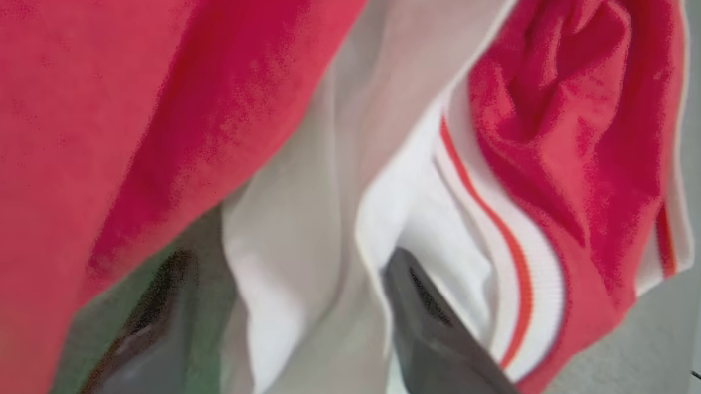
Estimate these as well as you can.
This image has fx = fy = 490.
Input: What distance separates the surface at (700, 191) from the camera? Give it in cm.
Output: 25.5
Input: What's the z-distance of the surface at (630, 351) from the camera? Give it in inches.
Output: 8.1
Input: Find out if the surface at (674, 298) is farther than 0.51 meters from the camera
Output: Nope
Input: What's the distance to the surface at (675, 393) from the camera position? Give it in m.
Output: 0.231
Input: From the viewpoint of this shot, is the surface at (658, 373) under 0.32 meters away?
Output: Yep
